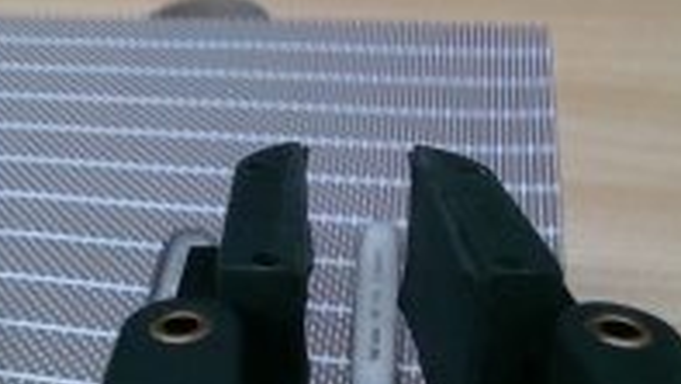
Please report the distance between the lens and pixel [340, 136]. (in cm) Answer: 21 cm.
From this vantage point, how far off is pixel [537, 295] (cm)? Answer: 8 cm.
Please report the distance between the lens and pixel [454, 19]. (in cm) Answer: 24 cm.
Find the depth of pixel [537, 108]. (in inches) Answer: 8 in.
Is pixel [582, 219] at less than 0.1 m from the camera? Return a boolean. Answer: False
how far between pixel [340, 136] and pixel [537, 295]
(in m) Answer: 0.14 m.
